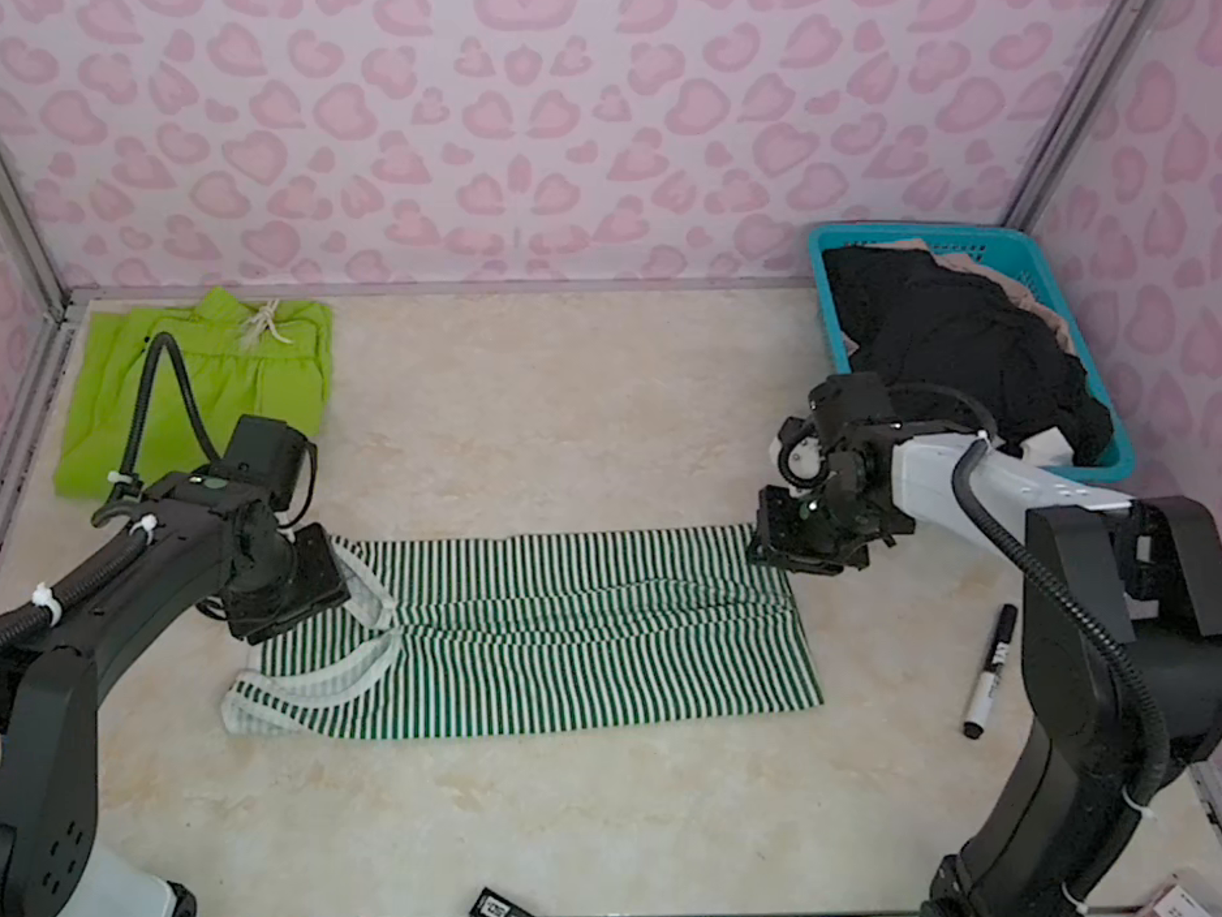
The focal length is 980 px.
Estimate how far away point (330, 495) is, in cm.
104.4
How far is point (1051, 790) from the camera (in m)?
0.56
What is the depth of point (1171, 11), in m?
0.94
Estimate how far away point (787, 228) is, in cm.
120.9
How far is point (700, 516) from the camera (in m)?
1.02
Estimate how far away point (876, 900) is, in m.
0.79
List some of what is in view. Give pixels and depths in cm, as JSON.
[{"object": "teal plastic laundry basket", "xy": [1016, 258], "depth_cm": 113.2}, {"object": "pink garment in basket", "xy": [959, 259], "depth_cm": 114.6}, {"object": "black garment in basket", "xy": [1042, 391], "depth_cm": 99.3}]
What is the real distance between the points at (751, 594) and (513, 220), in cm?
52.1
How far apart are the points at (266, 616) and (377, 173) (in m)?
0.55
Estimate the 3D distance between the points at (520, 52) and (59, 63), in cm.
48.6
